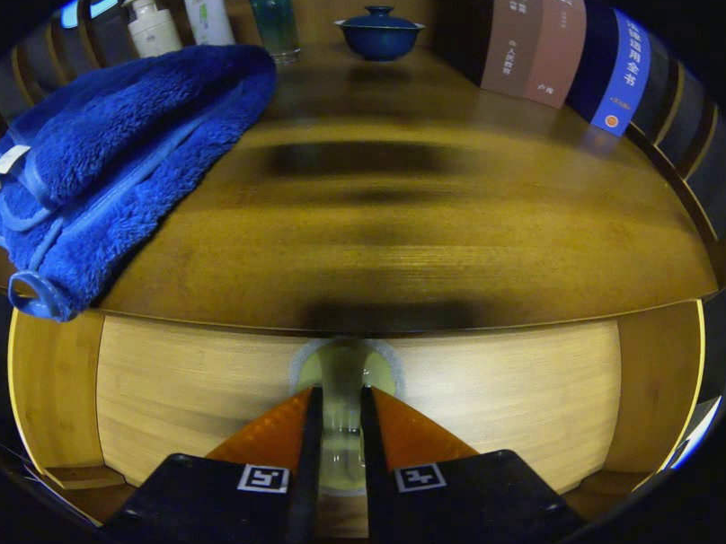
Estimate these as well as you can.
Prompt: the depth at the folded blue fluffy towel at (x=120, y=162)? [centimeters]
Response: 8.3 centimeters.

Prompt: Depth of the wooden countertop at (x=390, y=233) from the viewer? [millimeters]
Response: 108 millimeters.

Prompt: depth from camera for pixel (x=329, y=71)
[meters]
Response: 0.178 meters.

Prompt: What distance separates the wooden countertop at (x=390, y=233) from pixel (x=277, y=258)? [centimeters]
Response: 4.3 centimeters.

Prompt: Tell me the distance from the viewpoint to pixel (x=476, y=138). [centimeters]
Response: 13.6 centimeters.

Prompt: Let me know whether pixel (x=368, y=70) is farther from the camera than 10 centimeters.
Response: Yes.

